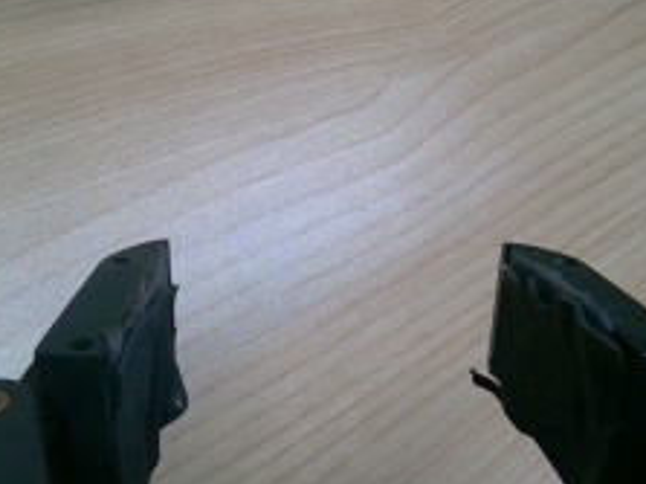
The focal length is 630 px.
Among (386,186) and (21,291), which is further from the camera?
(386,186)

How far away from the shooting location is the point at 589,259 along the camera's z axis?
7.69 inches

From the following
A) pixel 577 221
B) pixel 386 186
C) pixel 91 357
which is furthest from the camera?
pixel 577 221

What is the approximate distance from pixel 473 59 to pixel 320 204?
81 mm

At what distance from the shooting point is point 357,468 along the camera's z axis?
14.1 cm

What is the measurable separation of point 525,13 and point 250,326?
0.156 meters

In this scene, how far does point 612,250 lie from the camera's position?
7.89 inches

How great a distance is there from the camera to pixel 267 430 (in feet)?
0.448

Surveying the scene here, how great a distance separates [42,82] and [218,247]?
5.8cm

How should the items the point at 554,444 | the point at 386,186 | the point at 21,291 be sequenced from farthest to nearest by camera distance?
the point at 386,186
the point at 21,291
the point at 554,444

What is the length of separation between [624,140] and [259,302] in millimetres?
147

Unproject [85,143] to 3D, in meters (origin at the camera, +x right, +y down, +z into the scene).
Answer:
(-0.056, -0.023, 0.145)

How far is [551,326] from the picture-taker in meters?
0.090

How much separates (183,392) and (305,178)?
65 millimetres

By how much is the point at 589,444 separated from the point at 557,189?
133 mm

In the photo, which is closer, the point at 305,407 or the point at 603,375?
the point at 603,375

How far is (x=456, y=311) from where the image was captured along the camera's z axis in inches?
6.64

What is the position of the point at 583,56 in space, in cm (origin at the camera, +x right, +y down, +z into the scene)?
(9.0, -6.4, 23.1)

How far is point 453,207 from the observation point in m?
0.182

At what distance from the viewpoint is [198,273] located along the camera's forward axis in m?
0.144

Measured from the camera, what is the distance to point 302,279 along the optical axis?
0.154 m

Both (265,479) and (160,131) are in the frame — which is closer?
(265,479)

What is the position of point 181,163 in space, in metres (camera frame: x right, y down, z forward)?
(-0.035, -0.019, 0.153)
